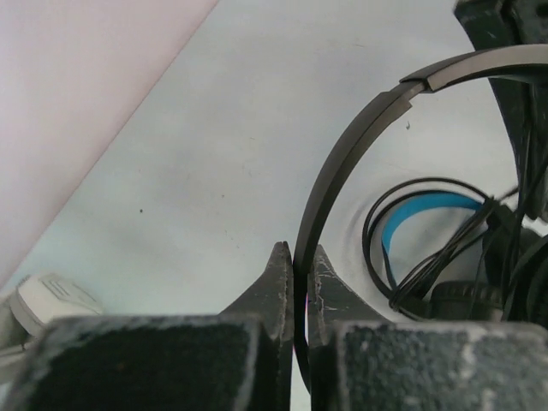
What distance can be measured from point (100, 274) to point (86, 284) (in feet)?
0.085

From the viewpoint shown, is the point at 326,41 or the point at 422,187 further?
the point at 326,41

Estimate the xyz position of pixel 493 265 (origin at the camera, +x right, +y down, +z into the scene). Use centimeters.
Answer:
(24.0, 6.6, 37.9)

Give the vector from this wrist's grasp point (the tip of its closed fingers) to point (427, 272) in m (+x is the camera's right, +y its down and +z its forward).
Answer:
(0.164, 0.059, 0.256)

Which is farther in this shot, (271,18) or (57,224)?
(271,18)

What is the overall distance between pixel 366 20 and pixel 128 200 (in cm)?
50.2

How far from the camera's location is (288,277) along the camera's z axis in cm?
10.3

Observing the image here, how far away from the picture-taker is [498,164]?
18.60 inches

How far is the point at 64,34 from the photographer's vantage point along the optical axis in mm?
542

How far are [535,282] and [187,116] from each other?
0.592 m

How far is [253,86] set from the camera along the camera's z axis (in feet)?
2.077

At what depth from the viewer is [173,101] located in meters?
0.669

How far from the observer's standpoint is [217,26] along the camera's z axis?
2.342 feet

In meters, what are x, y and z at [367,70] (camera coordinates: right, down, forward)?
(0.153, -0.219, 0.586)

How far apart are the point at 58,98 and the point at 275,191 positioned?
0.347 meters

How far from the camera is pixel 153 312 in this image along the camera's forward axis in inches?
20.70

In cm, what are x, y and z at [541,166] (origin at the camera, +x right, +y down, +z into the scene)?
(14.4, -2.1, 18.5)

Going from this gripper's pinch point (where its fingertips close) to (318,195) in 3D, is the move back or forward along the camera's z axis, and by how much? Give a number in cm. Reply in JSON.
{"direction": "back", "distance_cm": 3.5}

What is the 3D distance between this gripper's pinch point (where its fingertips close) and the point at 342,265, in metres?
0.345

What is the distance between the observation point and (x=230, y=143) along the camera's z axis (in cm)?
60.0

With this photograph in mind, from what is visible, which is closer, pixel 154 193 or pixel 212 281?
pixel 212 281

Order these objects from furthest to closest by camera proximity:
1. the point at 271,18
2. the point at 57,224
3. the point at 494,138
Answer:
the point at 271,18 > the point at 57,224 > the point at 494,138

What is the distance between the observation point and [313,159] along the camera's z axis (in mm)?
550

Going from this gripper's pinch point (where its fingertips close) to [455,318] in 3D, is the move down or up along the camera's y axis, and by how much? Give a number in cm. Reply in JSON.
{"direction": "down", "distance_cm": 9.2}

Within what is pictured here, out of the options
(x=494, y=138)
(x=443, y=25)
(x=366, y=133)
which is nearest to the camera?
(x=366, y=133)

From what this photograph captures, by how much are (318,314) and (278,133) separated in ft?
1.721

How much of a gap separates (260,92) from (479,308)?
0.465 metres
